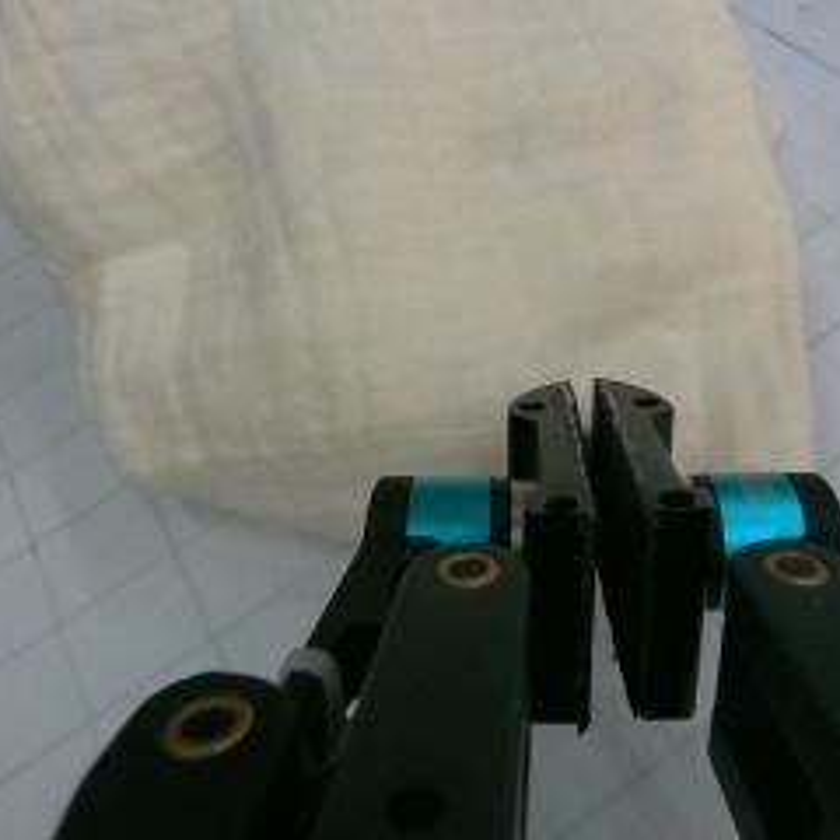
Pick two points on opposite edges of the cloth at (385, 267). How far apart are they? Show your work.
True size ≈ 12.7 cm
Edges: (50, 267), (796, 267)
Size in pixels = 796 - 50 = 746 px
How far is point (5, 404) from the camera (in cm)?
16.7
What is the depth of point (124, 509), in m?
0.149
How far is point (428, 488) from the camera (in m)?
0.086
